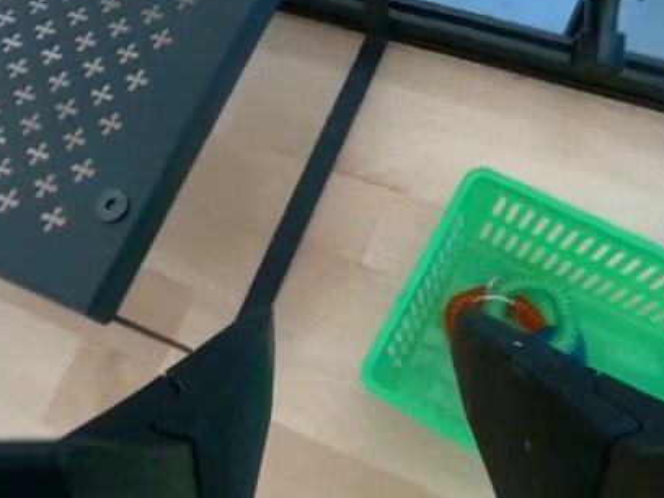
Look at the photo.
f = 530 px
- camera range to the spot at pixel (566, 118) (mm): 315
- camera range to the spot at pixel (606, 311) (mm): 273
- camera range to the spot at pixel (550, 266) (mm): 273
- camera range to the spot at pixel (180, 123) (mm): 152
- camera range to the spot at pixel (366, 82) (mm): 331
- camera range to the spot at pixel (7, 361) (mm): 290
